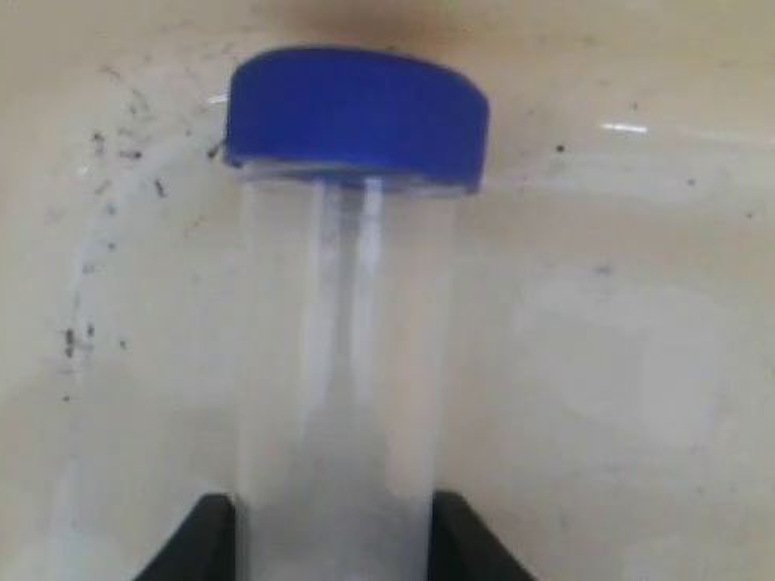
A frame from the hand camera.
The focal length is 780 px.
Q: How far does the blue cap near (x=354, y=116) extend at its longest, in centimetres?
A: ~3.1 centimetres
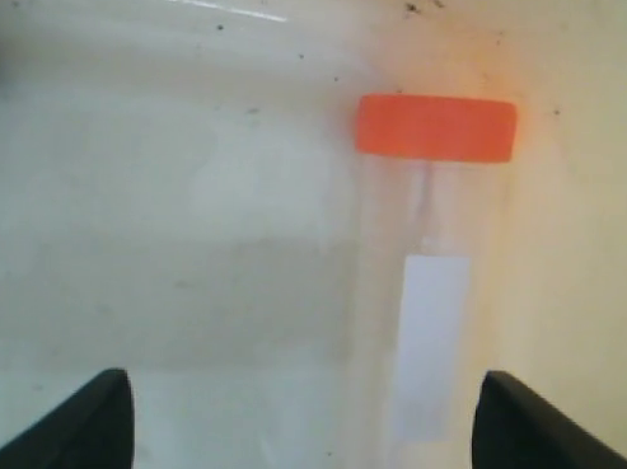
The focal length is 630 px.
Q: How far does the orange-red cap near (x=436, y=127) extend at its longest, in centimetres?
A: ~3.5 centimetres
